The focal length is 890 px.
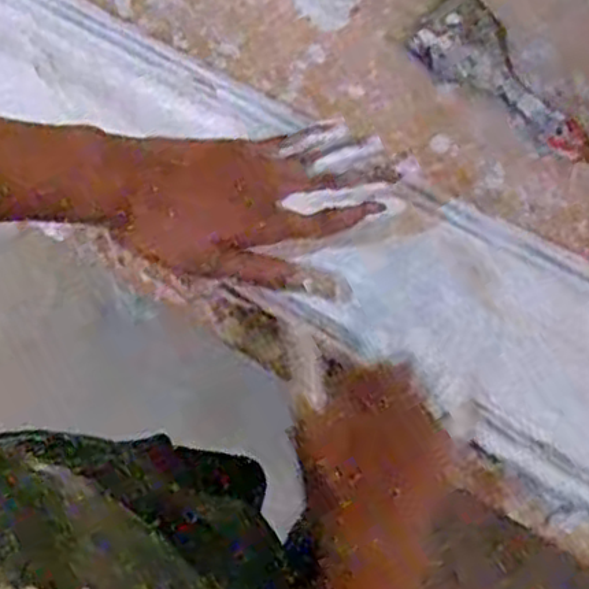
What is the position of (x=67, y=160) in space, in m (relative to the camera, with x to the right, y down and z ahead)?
(-0.121, -0.071, 0.482)

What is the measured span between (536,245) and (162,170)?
230 mm

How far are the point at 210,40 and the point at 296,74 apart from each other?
0.07 m

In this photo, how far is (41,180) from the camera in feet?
1.55

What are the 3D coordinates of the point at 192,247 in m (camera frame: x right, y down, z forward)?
(-0.059, -0.027, 0.519)

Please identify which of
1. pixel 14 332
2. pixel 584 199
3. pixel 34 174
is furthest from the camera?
pixel 14 332

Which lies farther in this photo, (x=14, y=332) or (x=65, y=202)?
(x=14, y=332)

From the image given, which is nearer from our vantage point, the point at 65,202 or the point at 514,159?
the point at 65,202

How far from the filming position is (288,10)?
639 millimetres

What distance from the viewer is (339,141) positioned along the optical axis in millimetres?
523

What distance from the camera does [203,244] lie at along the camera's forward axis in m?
0.52

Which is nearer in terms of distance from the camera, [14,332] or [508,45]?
[508,45]

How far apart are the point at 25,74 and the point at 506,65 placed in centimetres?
32.5

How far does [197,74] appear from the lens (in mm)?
593

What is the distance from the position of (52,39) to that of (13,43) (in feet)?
0.09

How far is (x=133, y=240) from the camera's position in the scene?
50.9cm

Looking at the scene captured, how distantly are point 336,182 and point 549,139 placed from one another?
17.3 centimetres

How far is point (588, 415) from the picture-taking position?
515mm

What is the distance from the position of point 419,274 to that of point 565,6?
21.9 centimetres

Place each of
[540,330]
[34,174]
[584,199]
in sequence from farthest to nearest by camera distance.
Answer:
[584,199], [540,330], [34,174]

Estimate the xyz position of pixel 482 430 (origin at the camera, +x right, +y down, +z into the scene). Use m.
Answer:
(0.112, 0.081, 0.523)

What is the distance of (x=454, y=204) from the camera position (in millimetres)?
546

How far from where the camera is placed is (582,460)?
0.51m
